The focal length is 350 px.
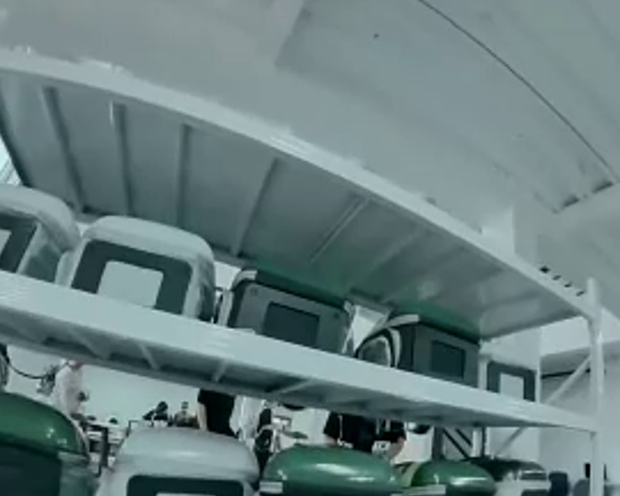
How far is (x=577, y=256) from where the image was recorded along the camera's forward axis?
197.5 centimetres

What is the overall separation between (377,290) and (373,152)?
75.6cm

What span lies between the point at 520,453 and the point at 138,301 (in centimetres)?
149.3

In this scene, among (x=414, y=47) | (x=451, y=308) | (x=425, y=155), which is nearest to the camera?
(x=451, y=308)

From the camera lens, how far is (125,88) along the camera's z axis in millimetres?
676

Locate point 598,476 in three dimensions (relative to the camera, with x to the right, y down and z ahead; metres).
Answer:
(0.889, 0.677, 0.670)

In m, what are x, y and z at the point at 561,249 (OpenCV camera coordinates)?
(1.620, -0.085, 1.935)

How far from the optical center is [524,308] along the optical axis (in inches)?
42.15

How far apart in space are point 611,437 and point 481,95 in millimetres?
4214

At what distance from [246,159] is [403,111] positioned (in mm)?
1214

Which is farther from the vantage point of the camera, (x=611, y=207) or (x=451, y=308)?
(x=611, y=207)

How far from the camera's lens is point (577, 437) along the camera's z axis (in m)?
3.07

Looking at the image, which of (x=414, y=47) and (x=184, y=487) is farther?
(x=414, y=47)

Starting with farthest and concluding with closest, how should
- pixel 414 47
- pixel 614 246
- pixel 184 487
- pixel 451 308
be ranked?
1. pixel 614 246
2. pixel 414 47
3. pixel 451 308
4. pixel 184 487

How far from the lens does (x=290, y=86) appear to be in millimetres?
1560

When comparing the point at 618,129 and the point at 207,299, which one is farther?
the point at 618,129

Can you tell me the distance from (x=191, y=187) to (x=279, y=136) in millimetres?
323

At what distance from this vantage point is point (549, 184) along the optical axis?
5.905 feet

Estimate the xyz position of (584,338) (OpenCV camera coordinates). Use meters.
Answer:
(2.862, 0.806, 2.825)

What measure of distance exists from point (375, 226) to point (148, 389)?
15.726ft

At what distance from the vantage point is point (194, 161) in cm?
86.9

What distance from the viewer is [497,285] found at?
1.00 m

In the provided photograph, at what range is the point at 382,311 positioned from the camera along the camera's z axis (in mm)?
1332
